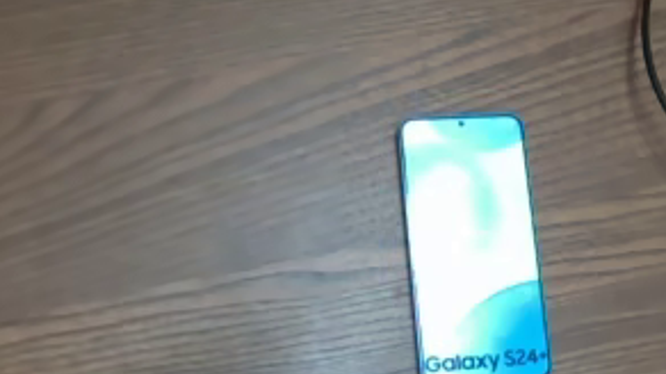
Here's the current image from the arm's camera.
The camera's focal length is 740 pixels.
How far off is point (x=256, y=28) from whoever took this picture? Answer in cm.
around 45.8 centimetres
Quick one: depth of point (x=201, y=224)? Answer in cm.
around 42.2 centimetres
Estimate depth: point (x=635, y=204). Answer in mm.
around 449 millimetres
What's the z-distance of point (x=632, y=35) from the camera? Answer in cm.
around 48.0 centimetres
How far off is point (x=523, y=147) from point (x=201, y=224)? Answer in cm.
around 19.3 centimetres
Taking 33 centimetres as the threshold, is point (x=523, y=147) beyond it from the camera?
yep
